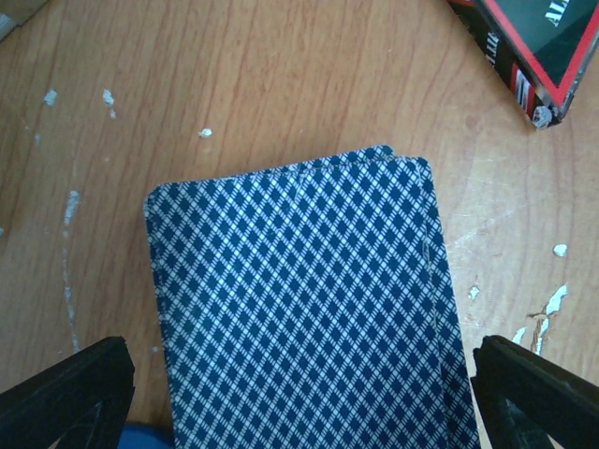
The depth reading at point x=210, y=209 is 0.09 metres.
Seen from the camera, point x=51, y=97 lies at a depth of 0.11 metres.
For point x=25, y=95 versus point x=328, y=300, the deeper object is point x=25, y=95.
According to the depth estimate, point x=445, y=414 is 0.08 metres from the camera.
